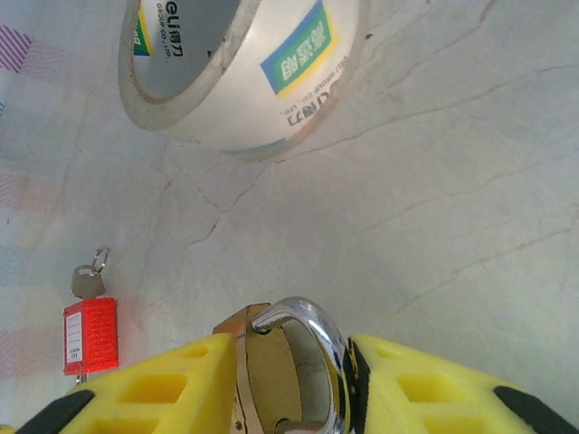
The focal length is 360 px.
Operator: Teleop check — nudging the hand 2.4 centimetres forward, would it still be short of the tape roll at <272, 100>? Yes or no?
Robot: Yes.
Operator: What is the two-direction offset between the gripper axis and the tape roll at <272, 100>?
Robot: 0.6 centimetres to the left, 5.5 centimetres up.
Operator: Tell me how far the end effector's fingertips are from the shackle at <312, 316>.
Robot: About 1.2 centimetres.
